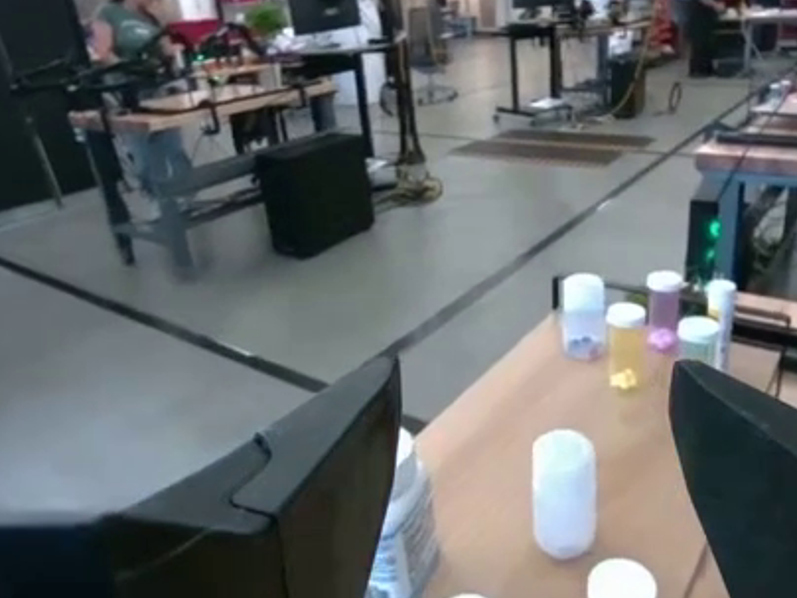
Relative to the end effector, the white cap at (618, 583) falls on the right.
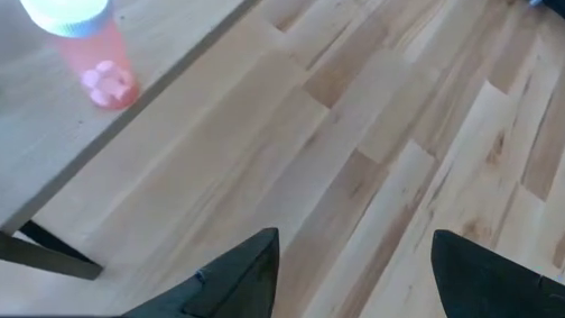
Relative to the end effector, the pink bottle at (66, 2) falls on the left.
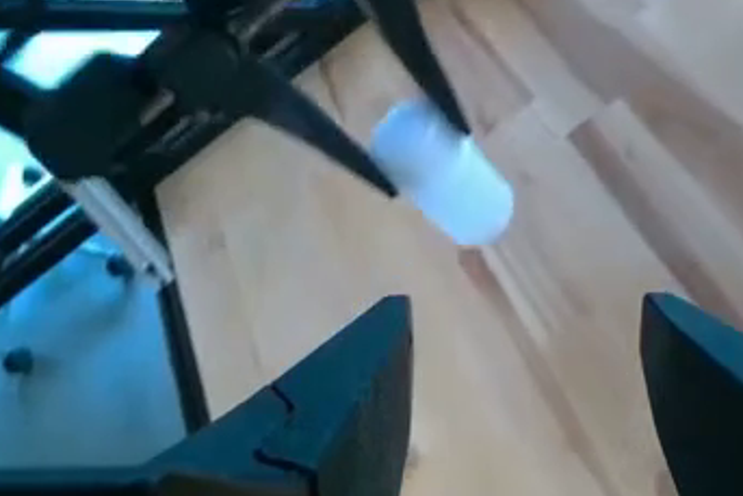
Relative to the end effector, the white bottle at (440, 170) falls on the left.
